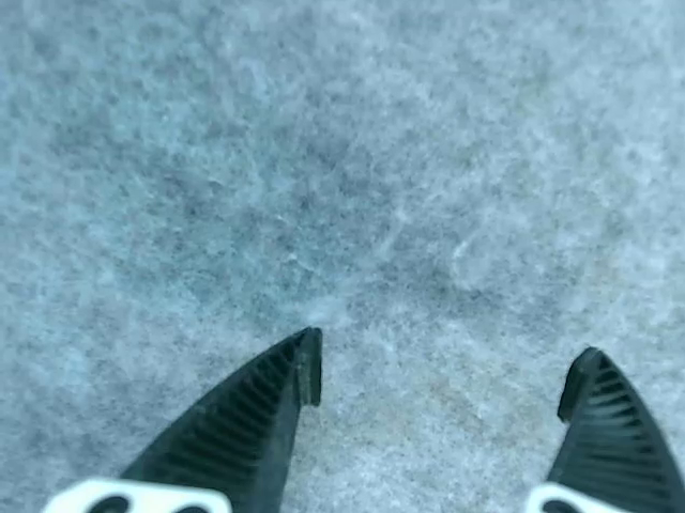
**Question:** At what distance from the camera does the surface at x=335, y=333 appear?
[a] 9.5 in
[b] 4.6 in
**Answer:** b

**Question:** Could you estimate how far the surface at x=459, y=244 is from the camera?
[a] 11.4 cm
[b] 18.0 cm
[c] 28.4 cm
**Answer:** a

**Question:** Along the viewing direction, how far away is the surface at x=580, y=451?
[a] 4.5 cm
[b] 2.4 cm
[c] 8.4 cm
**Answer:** c

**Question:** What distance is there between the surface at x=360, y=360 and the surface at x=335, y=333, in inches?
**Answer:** 0.4 in.

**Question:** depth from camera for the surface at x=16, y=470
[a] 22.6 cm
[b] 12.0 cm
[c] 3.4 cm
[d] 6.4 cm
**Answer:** b

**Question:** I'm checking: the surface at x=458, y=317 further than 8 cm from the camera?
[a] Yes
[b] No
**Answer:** a

